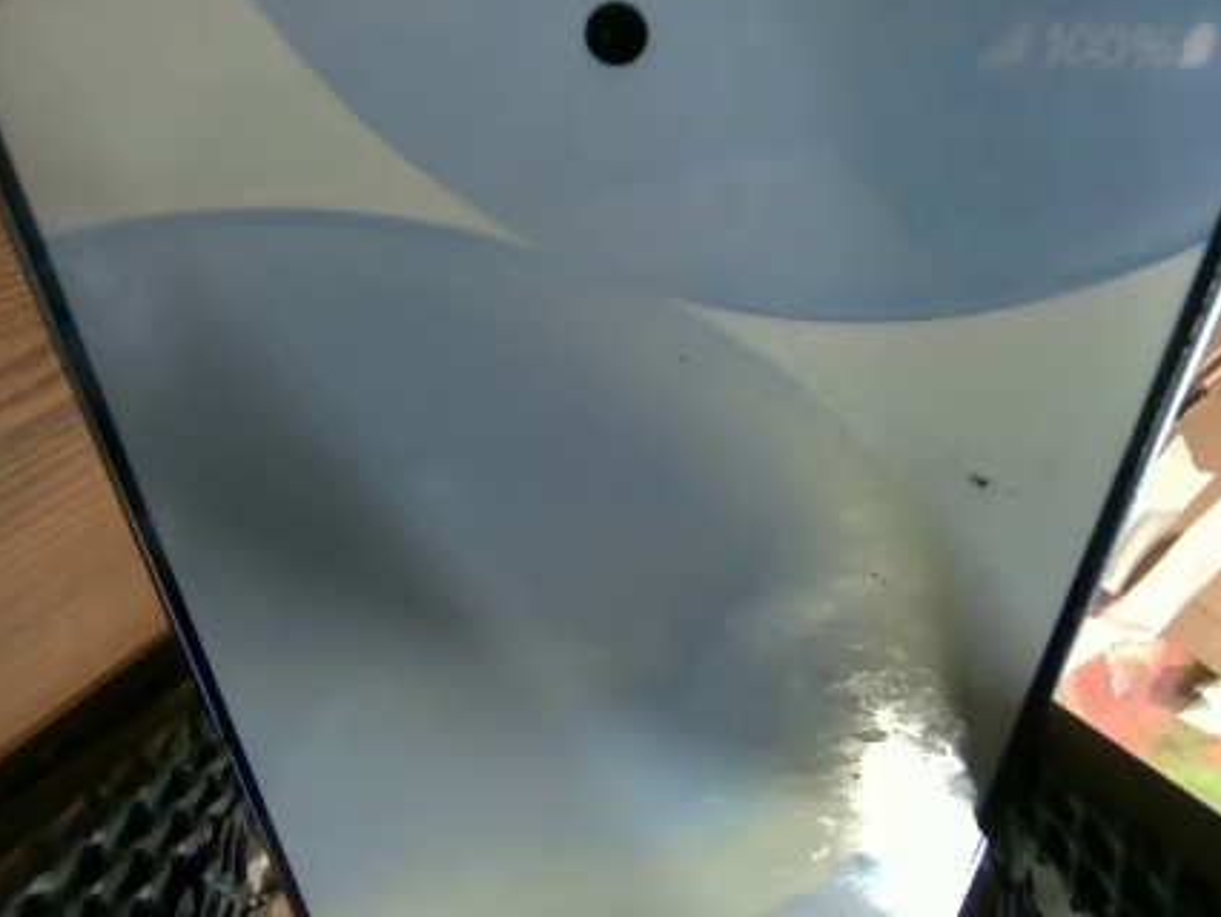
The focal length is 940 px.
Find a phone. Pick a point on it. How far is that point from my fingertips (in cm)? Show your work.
Where the fingertips would meet: pixel (626, 732), depth ≈ 9.5 cm
Phone: pixel (629, 256), depth ≈ 6.0 cm
Forward = object depth - fingertip depth = 6.0 - 9.5 = -3.5 cm
Right of the fingertips ≈ 0.1 cm
Down from the fingertips ≈ -4.3 cm
Straight-line distance = sqrt(forward^2 + right^2 + down^2) = sqrt((-3.5)^2 + 0.1^2 + (-4.3)^2) = 5.5 cm
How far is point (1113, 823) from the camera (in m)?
0.071
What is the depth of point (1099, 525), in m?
0.070
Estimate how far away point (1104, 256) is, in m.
0.059
